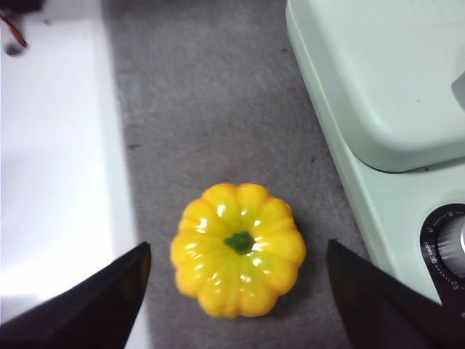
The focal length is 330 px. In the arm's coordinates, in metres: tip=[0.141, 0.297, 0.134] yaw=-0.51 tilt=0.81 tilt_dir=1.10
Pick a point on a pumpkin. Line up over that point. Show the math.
Pumpkin: pixel (237, 249)
Where the gripper would land: (242, 274)
Gap right in the picture: about -0.003 m
Gap up in the picture: about 0.013 m
Picture right, in the arm's axes = (cos(yaw), sin(yaw)) = (cos(-0.51), sin(-0.51)) = (0.873, -0.488)
Picture up, in the arm's axes = (-sin(yaw), cos(yaw)) = (0.488, 0.873)
Move = gap right * picture right + gap up * picture up = -0.003 * (0.873, -0.488) + 0.013 * (0.488, 0.873) = (0.004, 0.013) m
Target = tip + move = (0.141, 0.297) + (0.004, 0.013) = (0.145, 0.310) m
Distance to move = sqrt(0.004^2 + 0.013^2) = 0.014 m
Lined up before moving (within 0.02 m)? 0.014 < 0.02, so yes
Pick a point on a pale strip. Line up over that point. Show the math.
Pale strip: pixel (59, 182)
Where the gripper would land: (242, 274)
Gap right in the picture: about -0.141 m
Gap up in the picture: about 0.074 m
Picture right, in the arm's axes = (cos(yaw), sin(yaw)) = (cos(-0.51), sin(-0.51)) = (0.873, -0.488)
Picture up, in the arm's axes = (-sin(yaw), cos(yaw)) = (0.488, 0.873)
Move = gap right * picture right + gap up * picture up = -0.141 * (0.873, -0.488) + 0.074 * (0.488, 0.873) = (-0.087, 0.133) m
Target = tip + move = (0.141, 0.297) + (-0.087, 0.133) = (0.054, 0.430) m
Distance to move = sqrt((-0.087)^2 + 0.133^2) = 0.159 m
Lined up before moving (within 0.02 m)? 0.159 >= 0.02, so no
